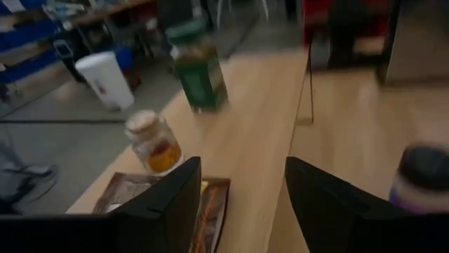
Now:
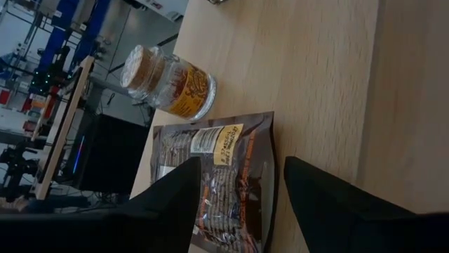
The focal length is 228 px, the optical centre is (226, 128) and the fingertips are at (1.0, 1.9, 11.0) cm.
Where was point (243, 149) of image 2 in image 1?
[207, 198]
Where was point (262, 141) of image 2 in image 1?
[221, 195]
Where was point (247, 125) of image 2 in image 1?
[212, 185]
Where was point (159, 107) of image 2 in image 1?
[138, 154]
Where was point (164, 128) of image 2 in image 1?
[126, 176]
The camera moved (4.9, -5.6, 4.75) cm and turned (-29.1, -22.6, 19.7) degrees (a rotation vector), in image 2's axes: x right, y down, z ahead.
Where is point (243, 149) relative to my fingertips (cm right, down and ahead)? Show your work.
Match in image 1: (207, 198)
Lens distortion: small
With the camera's turn undone = (207, 198) rotated by (29.1, 22.6, -19.7) degrees = (304, 67)
Shift in y = 67 - 149 = -82 px
Pixels from centre = 67 - 128 = -61 px
Depth = (focal length * move down - pixels from centre * move ahead) / shift = (228 * (-5.6) - (-61) * 4.75) / (-82) = (-1276.8 - (-289.75)) / (-82) = -987.05 / (-82) = 12.0 cm
Right of the camera = (x - centre x) * depth / focal length = (243 - 226) * 12.0 / 228 = 0.9 cm
Down from the camera = (y - centre y) * depth / focal length = (149 - 128) * 12.0 / 228 = 1.1 cm
From the fingertips = (right, down, depth) - fingertips = (0.9, 1.1, 12.0) - (1.0, 1.9, 11.0) = (-0.1, -0.8, 1.0) cm
Between the fingers? maybe
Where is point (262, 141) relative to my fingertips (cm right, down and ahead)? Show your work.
Match in image 1: (221, 195)
Lens distortion: small
With the camera's turn undone = (221, 195) rotated by (29.1, 22.6, -19.7) degrees = (319, 59)
Shift in y = 59 - 141 = -82 px
Pixels from centre = 59 - 128 = -69 px
Depth = (focal length * move down - pixels from centre * move ahead) / shift = (228 * (-5.6) - (-69) * 4.75) / (-82) = (-1276.8 - (-327.75)) / (-82) = -949.05 / (-82) = 11.6 cm
Right of the camera = (x - centre x) * depth / focal length = (262 - 226) * 11.6 / 228 = 1.8 cm
Down from the camera = (y - centre y) * depth / focal length = (141 - 128) * 11.6 / 228 = 0.7 cm
From the fingertips = (right, down, depth) - fingertips = (1.8, 0.7, 11.6) - (1.0, 1.9, 11.0) = (0.8, -1.2, 0.6) cm
Between the fingers? maybe
